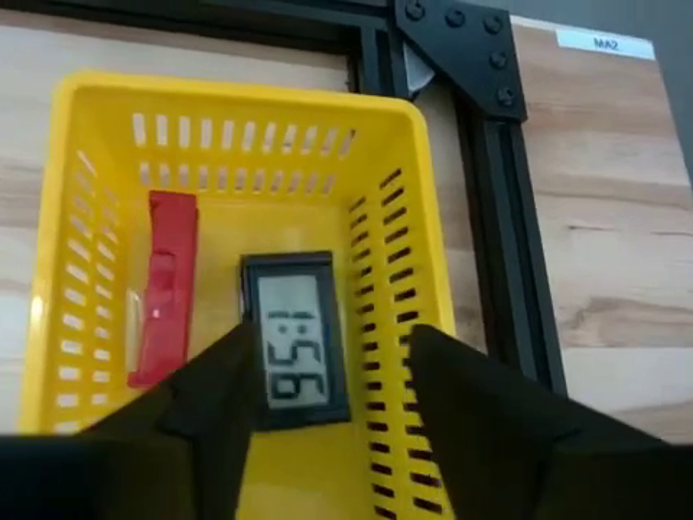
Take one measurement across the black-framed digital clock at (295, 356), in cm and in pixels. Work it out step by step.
Real span: about 5.8 cm
Opposite edges: (284, 253), (303, 427)
Span in pixels = sqrt((303 - 284)^2 + (427 - 253)^2) = 175 px
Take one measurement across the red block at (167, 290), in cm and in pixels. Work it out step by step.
Real span: about 1.4 cm
Opposite edges: (147, 289), (193, 293)
Span in pixels = sqrt((193 - 147)^2 + (293 - 289)^2) = 46 px
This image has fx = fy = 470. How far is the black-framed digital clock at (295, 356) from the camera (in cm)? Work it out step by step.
Distance = focal length * real span / span in pixels = 470 * 5.8 / 175 = 15.6 cm
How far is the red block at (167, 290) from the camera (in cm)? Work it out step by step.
Distance = focal length * real span / span in pixels = 470 * 1.4 / 46 = 14.3 cm
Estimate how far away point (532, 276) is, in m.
0.195
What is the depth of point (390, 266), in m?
0.166
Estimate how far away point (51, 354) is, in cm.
11.6
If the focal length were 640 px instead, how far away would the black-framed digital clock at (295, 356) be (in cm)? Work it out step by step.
Distance = focal length * real span / span in pixels = 640 * 5.8 / 175 = 21.2 cm
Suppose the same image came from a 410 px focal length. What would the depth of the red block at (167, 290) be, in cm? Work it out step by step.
Distance = focal length * real span / span in pixels = 410 * 1.4 / 46 = 12.5 cm
